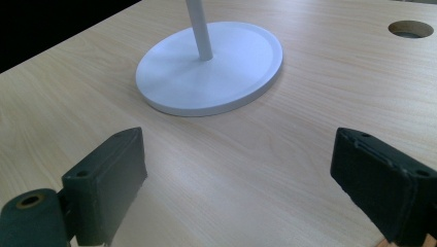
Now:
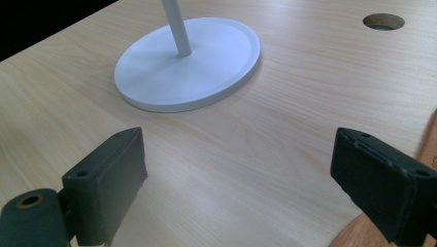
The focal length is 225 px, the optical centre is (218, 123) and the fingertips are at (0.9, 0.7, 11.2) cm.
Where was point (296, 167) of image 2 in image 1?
[322, 178]
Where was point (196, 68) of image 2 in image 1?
[217, 73]
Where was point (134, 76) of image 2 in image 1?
[155, 79]
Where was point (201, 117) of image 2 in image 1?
[224, 123]
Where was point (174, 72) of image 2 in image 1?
[196, 77]
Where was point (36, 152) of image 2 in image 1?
[60, 152]
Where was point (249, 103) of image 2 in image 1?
[273, 110]
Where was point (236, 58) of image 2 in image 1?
[258, 64]
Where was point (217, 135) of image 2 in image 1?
[241, 141]
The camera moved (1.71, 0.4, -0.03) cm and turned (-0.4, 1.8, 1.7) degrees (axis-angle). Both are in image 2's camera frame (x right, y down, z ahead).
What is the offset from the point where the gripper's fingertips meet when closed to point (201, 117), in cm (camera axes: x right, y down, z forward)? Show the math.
Same point in image 1: (224, 123)
Lens distortion: small
With the camera's turn undone = (224, 123) rotated by (0.4, -1.8, -1.7) degrees = (217, 121)
Disparity in x = 217 - 201 = 16 px
Pixels from centre = 217 - 218 = -1 px
Depth = (focal length * move right - pixels from centre * move ahead) / disparity = (225 * 1.71 - (-1) * (-0.03)) / 16 = (384.75 - 0.03) / 16 = 384.72 / 16 = 24.0 cm
Right of the camera = (x - centre x) * depth / focal length = (201 - 218) * 24.0 / 225 = -1.8 cm
Down from the camera = (y - centre y) * depth / focal length = (117 - 123) * 24.0 / 225 = -0.6 cm
From the fingertips = (right, down, depth) - fingertips = (-1.8, -0.6, 24.0) - (0.9, 0.7, 11.2) = (-2.7, -1.3, 12.8) cm
Between the fingers? no
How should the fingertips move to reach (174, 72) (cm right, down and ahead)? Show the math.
Same point in image 1: (196, 77)
Lens distortion: small
With the camera's turn undone = (196, 77) rotated by (0.4, -1.8, -1.7) degrees = (187, 76)
Disparity in x = 187 - 174 = 13 px
Pixels from centre = 187 - 218 = -31 px
Depth = (focal length * move right - pixels from centre * move ahead) / disparity = (225 * 1.71 - (-31) * (-0.03)) / 13 = (384.75 - 0.93) / 13 = 383.82 / 13 = 29.5 cm
Right of the camera = (x - centre x) * depth / focal length = (174 - 218) * 29.5 / 225 = -5.8 cm
Down from the camera = (y - centre y) * depth / focal length = (72 - 123) * 29.5 / 225 = -6.7 cm
From the fingertips = (right, down, depth) - fingertips = (-5.8, -6.7, 29.5) - (0.9, 0.7, 11.2) = (-6.7, -7.4, 18.3) cm
Between the fingers? no
